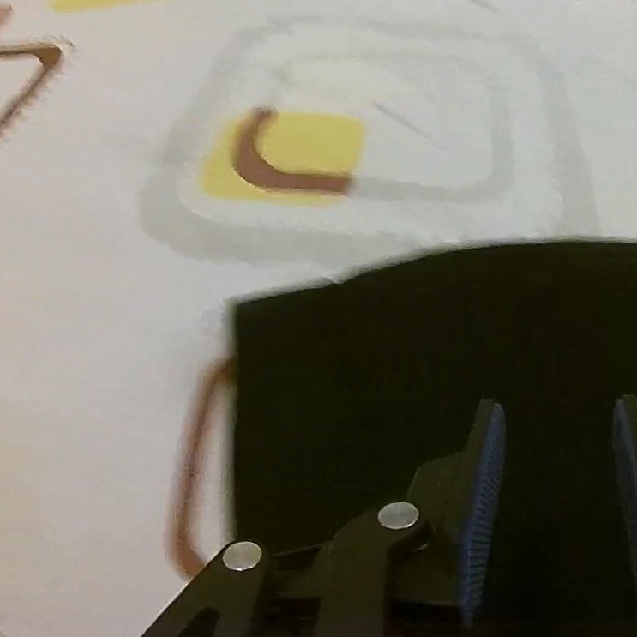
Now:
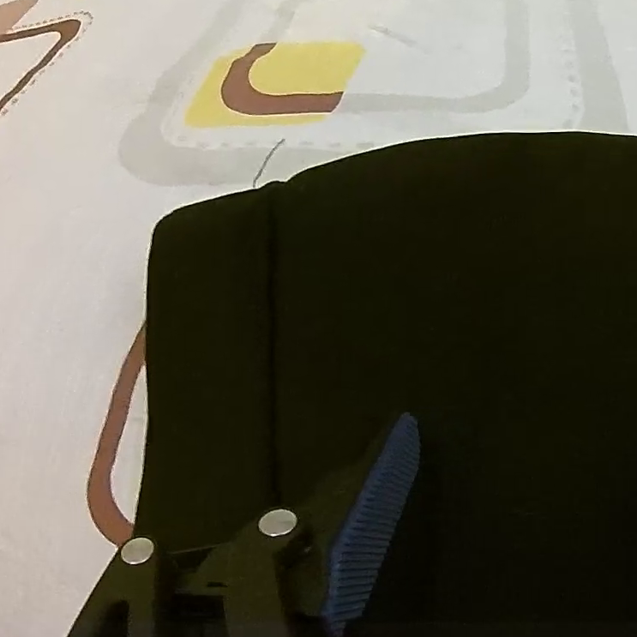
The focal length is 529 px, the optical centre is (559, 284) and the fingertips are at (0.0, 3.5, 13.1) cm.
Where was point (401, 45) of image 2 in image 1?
[397, 124]
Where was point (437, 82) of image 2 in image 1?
[435, 170]
